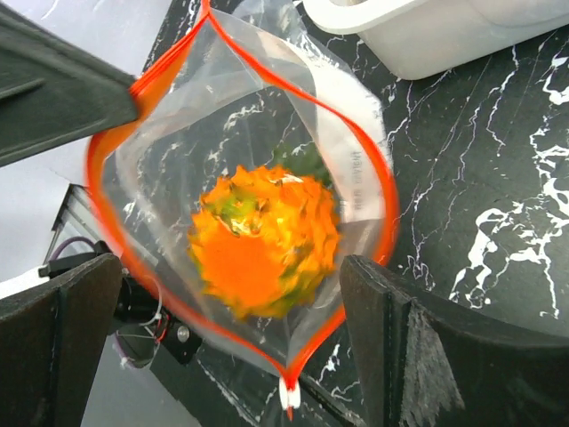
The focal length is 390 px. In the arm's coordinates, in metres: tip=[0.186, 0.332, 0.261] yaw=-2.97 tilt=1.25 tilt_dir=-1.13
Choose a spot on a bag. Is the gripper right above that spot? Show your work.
Bag: pixel (204, 215)
Where the gripper would land: (410, 296)
Offset right in the picture ≈ -0.044 m
Offset up in the picture ≈ 0.034 m
Picture right, in the arm's axes = (cos(yaw), sin(yaw)) = (cos(-2.97), sin(-2.97)) = (-0.985, -0.171)
Picture up, in the arm's axes = (-sin(yaw), cos(yaw)) = (0.171, -0.985)
Move = offset right · picture right + offset up · picture up = -0.044 · (-0.985, -0.171) + 0.034 · (0.171, -0.985) = (0.049, -0.026) m
Goal = tip + move = (0.186, 0.332) + (0.049, -0.026) = (0.235, 0.306) m
Length of the move = √(0.049² + (-0.026)²) = 0.055 m
Lined up (within 0.02 m)? 0.055 ≥ 0.02, so no
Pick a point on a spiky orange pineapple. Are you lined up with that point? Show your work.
Spiky orange pineapple: pixel (265, 236)
Where the gripper would land: (410, 296)
Offset right in the picture ≈ -0.024 m
Offset up in the picture ≈ 0.024 m
Picture right, in the arm's axes = (cos(yaw), sin(yaw)) = (cos(-2.97), sin(-2.97)) = (-0.985, -0.171)
Picture up, in the arm's axes = (-sin(yaw), cos(yaw)) = (0.171, -0.985)
Move = offset right · picture right + offset up · picture up = -0.024 · (-0.985, -0.171) + 0.024 · (0.171, -0.985) = (0.028, -0.020) m
Goal = tip + move = (0.186, 0.332) + (0.028, -0.020) = (0.214, 0.312) m
Length of the move = √(0.028² + (-0.020)²) = 0.034 m
Lined up (within 0.02 m)? 0.034 ≥ 0.02, so no
